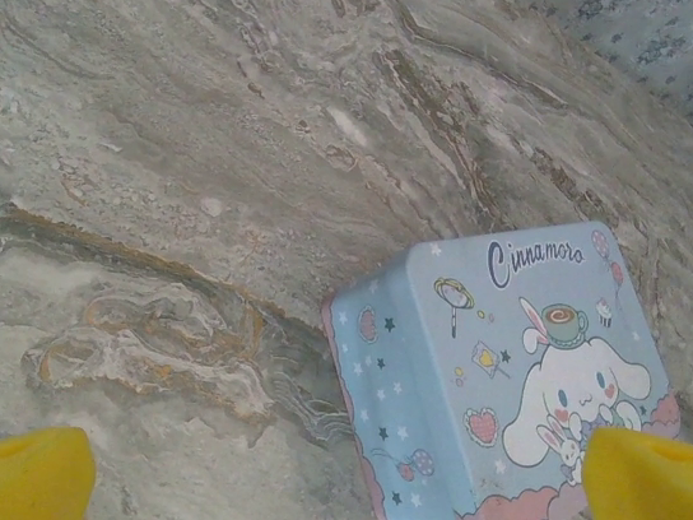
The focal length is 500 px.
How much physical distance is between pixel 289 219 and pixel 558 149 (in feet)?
0.970

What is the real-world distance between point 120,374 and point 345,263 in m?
0.135

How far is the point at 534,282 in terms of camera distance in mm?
257

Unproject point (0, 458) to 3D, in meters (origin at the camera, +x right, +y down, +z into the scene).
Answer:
(-0.054, 0.031, 0.075)

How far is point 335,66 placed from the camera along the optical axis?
0.330 metres

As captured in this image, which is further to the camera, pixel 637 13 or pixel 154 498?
pixel 637 13

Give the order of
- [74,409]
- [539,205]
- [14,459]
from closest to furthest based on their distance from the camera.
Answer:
[14,459]
[74,409]
[539,205]

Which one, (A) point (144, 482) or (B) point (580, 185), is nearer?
(A) point (144, 482)

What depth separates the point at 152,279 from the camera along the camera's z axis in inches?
8.69

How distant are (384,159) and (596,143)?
0.286 meters

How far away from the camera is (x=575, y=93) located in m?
0.508

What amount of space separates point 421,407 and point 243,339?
0.088m

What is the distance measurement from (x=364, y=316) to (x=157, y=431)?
0.338 ft

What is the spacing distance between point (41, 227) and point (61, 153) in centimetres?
3.6

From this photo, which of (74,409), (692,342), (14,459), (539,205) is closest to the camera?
(14,459)

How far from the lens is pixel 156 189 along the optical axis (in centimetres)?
23.5

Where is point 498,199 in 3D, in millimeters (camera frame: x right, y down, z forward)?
(115, -46, 386)

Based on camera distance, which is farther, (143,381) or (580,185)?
(580,185)

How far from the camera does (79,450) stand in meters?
0.088

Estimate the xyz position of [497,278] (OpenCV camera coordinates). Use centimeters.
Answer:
(7.2, 0.9, 24.1)

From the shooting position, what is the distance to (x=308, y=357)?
0.836ft

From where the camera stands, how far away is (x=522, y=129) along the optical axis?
43.1 centimetres

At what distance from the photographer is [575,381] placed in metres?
0.251
